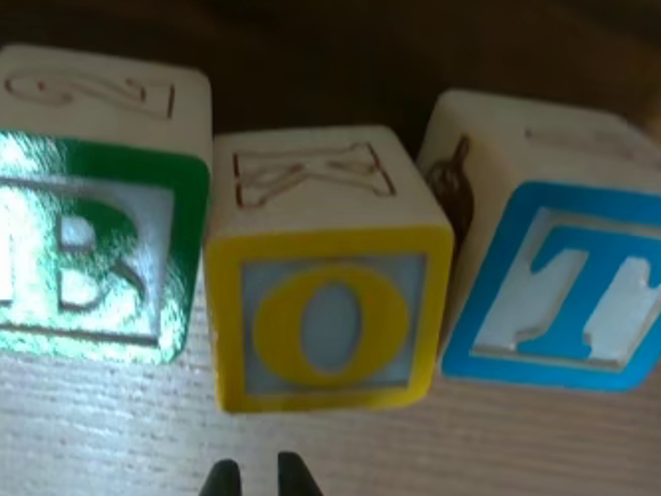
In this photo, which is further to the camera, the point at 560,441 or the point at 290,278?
the point at 560,441

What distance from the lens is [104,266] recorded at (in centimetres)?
7.2

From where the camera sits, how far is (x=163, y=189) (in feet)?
0.226

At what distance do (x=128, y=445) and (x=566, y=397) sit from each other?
9.2 centimetres

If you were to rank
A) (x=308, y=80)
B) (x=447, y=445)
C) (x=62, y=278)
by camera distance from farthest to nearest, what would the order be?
(x=447, y=445) → (x=308, y=80) → (x=62, y=278)

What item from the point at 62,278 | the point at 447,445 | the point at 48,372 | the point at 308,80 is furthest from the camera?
the point at 447,445

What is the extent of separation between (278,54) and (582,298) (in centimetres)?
5.2

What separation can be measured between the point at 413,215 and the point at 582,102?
1.69 inches

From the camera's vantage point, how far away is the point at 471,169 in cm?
8.6

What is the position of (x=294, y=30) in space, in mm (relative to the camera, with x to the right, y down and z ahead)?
(-5, -30, 92)

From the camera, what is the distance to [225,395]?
84mm

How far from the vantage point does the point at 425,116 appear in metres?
0.102

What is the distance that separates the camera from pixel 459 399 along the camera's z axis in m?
0.136

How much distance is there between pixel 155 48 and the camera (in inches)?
3.52

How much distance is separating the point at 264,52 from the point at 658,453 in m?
0.127

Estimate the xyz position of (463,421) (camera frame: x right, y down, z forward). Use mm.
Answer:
(28, 37, 140)

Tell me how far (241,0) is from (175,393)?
75 mm

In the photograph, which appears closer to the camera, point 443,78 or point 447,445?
point 443,78

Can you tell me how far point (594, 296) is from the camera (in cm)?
8.5

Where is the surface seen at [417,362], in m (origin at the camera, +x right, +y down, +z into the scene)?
(0.011, 0.015, 0.087)

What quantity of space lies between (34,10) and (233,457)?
0.314 feet

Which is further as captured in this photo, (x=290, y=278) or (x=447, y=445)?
(x=447, y=445)

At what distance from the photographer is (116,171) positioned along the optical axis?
0.067 metres
